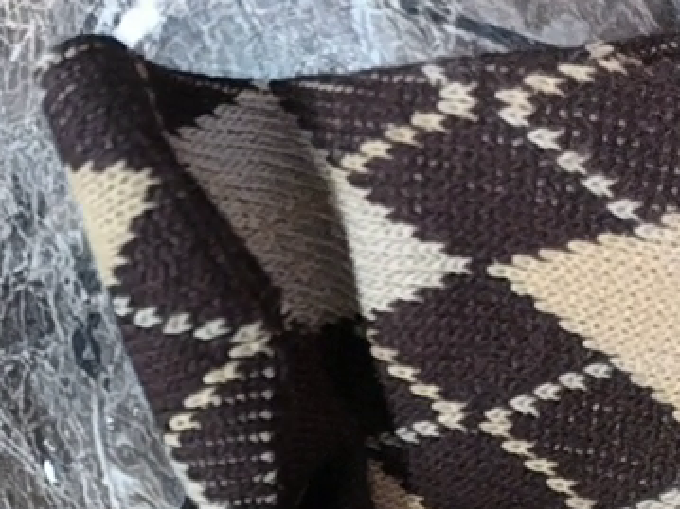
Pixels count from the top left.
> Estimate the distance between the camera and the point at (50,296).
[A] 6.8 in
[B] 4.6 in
[B]
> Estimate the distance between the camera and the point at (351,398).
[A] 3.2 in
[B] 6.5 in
[A]
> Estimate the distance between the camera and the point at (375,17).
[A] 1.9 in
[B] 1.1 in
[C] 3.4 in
[C]
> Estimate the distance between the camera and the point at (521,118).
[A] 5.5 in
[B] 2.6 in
[B]
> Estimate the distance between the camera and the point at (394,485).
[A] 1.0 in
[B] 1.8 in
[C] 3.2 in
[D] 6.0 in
[C]
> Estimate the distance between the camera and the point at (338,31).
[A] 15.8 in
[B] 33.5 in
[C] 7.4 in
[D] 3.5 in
[D]
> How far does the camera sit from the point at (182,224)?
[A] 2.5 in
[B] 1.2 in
[A]
